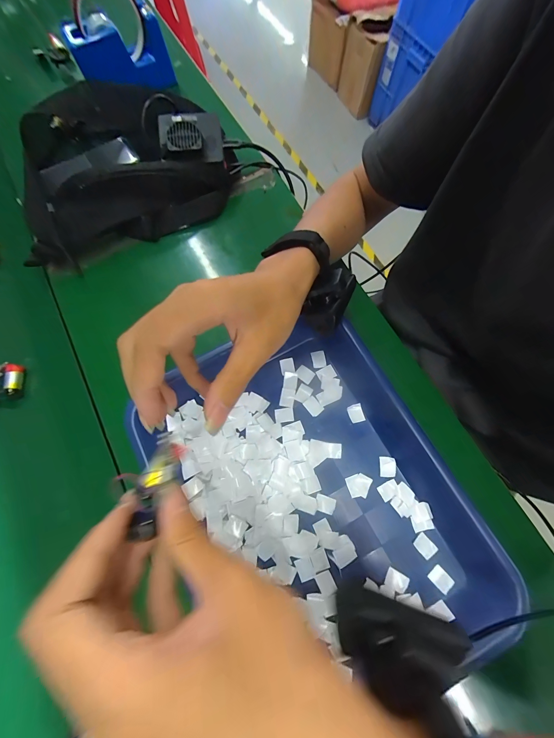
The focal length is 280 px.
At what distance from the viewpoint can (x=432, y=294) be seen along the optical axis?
0.305 metres

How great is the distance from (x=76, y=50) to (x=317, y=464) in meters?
0.652

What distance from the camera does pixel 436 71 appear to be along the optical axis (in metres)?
0.204

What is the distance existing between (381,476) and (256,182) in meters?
0.416

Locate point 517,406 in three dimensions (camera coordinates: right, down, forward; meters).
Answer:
(0.232, 0.037, 0.269)

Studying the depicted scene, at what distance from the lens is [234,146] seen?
0.375 m

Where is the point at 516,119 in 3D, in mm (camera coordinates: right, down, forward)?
(147, -153, 171)

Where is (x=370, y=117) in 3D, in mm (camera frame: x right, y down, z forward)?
(495, -1339, 1477)

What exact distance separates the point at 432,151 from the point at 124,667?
1.191ft

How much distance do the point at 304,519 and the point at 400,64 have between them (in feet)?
6.023

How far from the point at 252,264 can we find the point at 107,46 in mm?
397

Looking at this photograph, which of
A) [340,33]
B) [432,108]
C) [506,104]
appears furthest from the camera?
[340,33]

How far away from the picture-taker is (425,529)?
0.268 metres

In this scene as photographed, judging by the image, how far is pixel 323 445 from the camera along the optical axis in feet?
0.954

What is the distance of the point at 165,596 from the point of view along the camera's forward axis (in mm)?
147

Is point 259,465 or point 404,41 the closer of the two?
point 259,465

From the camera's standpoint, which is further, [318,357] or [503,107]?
[318,357]

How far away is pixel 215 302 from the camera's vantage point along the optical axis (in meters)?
0.158

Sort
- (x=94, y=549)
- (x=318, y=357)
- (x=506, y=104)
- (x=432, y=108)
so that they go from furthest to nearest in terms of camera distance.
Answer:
(x=318, y=357)
(x=432, y=108)
(x=506, y=104)
(x=94, y=549)

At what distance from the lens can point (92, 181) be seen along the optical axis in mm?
322

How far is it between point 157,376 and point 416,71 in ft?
5.882

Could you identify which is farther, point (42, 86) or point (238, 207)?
point (42, 86)

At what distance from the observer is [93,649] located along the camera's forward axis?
95mm
